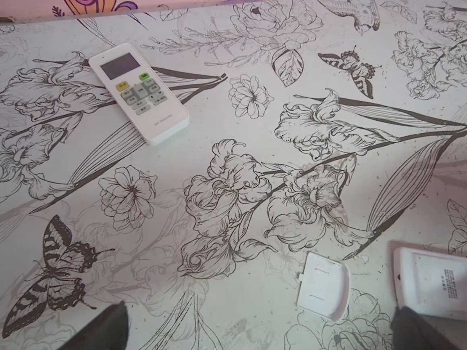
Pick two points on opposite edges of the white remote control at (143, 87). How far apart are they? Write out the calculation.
True size: about 5.2 cm
Edge pixels: (120, 105), (158, 77)
Size in the image = sqrt((158 - 120)^2 + (105 - 77)^2) = 47 px
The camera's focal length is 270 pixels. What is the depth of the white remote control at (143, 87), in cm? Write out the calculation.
Distance from the camera = focal length * true size / size in the image = 270 * 5.2 / 47 = 29.9 cm
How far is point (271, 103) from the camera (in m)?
0.343
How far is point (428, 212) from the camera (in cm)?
30.7
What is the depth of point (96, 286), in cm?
23.3
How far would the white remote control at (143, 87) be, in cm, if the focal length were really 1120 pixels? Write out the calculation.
Distance from the camera = focal length * true size / size in the image = 1120 * 5.2 / 47 = 123.9 cm
